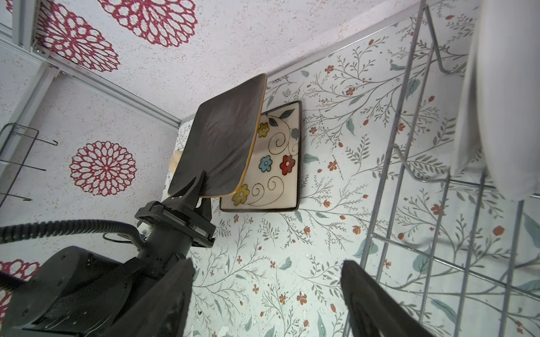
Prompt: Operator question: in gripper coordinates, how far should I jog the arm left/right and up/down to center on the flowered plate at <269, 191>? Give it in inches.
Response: 0.2 in to the right; 5.0 in down

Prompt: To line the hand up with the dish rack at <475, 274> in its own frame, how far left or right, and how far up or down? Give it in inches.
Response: 7.7 in to the right; 3.1 in down

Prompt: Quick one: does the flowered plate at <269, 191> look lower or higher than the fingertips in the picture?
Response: higher

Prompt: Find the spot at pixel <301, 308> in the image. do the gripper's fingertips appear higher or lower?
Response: higher

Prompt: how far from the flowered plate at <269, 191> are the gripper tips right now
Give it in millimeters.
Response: approximately 281 mm

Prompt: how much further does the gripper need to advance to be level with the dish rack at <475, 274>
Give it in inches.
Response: approximately 2.0 in

